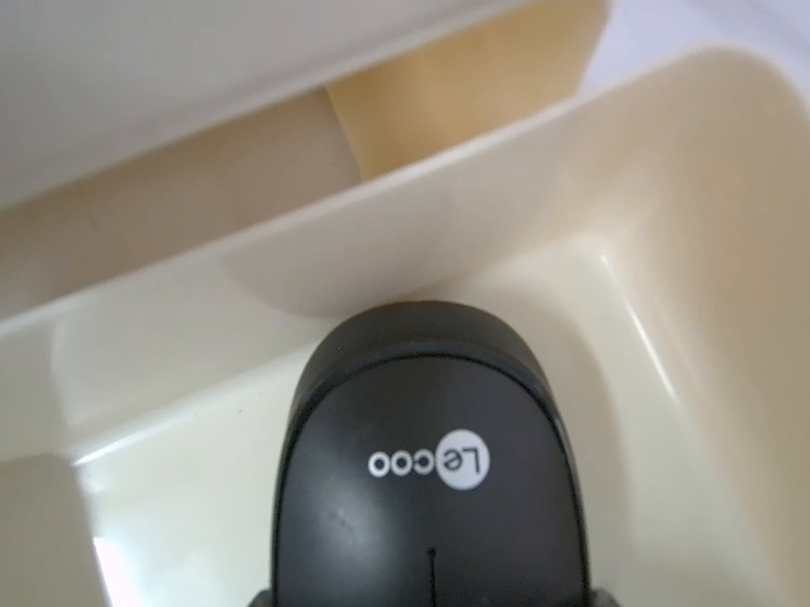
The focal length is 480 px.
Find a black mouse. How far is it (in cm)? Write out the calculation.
Pixel: (430, 586)
Opposite edges: (273, 549), (585, 549)
Apparent size = 585 - 273 = 312 px
Real size ≈ 5.0 cm
Depth = focal length * real size / apparent size = 480 * 5.0 / 312 = 7.7 cm
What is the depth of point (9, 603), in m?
0.105
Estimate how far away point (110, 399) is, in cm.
9.6
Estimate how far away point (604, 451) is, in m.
0.115
